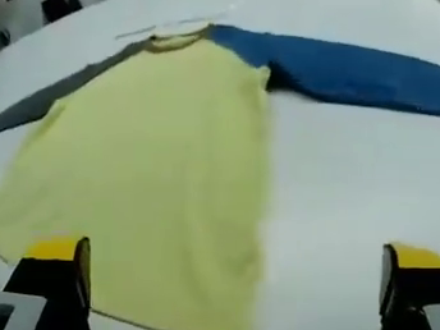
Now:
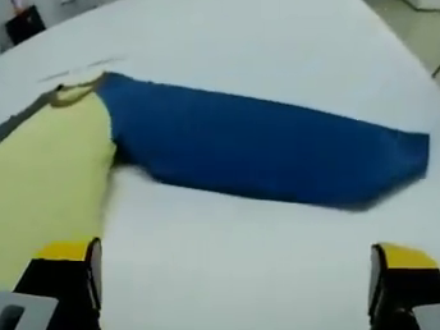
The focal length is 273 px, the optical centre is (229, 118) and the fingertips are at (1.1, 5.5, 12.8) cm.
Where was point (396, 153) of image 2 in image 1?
out of view
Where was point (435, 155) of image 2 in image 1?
out of view
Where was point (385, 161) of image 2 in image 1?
out of view
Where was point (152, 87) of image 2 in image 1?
[272, 37]
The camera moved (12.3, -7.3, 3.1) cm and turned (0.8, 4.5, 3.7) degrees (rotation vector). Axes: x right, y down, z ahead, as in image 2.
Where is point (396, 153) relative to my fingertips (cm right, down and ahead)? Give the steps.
Same point in image 1: out of view, so can't triangulate
Estimated depth ≈ 18.5 cm
Right of the camera ≈ 13.2 cm
Down from the camera ≈ 2.7 cm
From the fingertips = (right, down, depth) - fingertips = (13.2, 2.7, 18.5) - (1.1, 5.5, 12.8) = (12.1, -2.8, 5.7) cm
Would the fingertips close on that exact spot? no
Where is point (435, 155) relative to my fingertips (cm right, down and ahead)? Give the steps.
Same point in image 1: out of view, so can't triangulate
Estimated depth ≈ 17.7 cm
Right of the camera ≈ 17.1 cm
Down from the camera ≈ 3.0 cm
From the fingertips = (right, down, depth) - fingertips = (17.1, 3.0, 17.7) - (1.1, 5.5, 12.8) = (16.0, -2.5, 4.9) cm
Would the fingertips close on that exact spot? no
